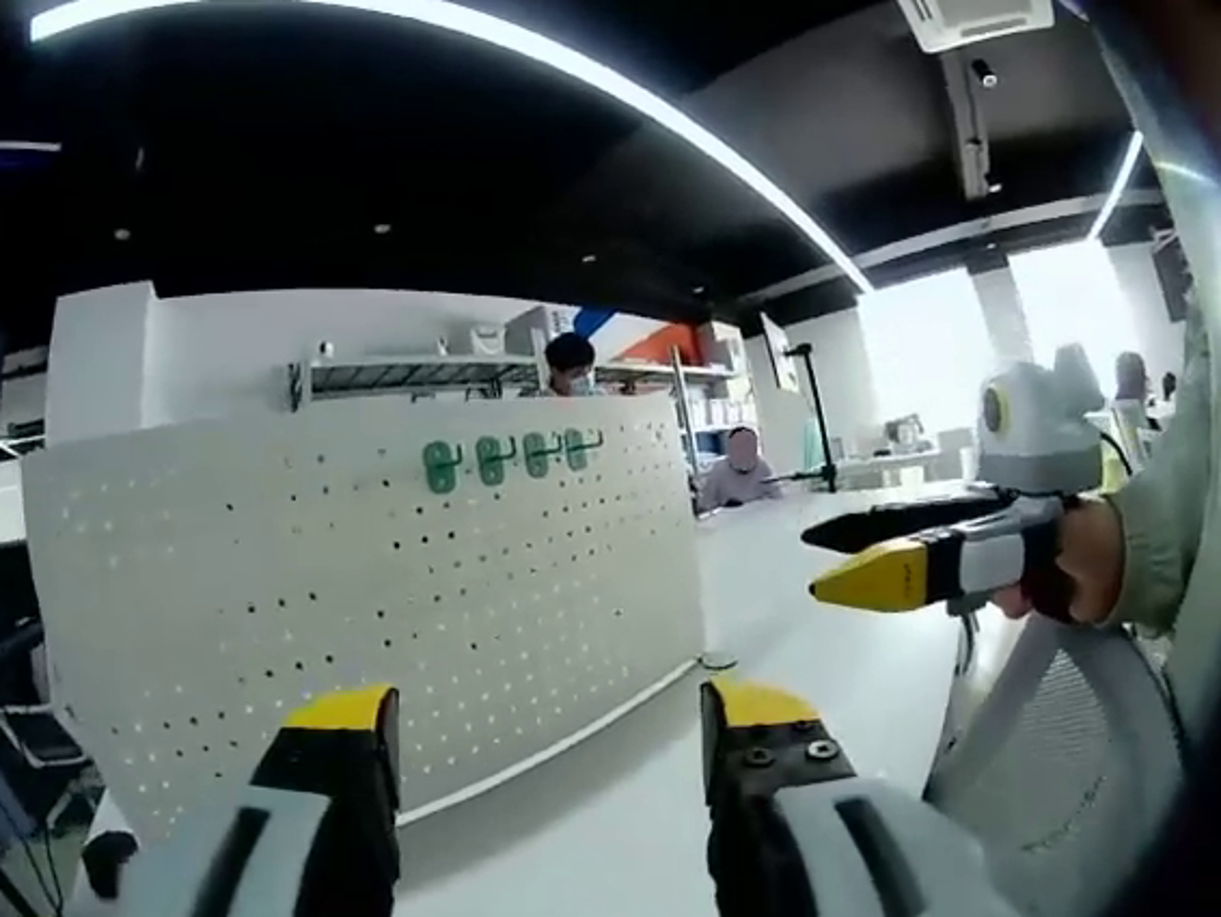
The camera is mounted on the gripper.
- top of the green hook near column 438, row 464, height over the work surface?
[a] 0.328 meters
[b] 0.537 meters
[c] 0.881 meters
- a
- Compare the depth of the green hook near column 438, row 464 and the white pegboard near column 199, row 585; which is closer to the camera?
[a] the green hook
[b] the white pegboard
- b
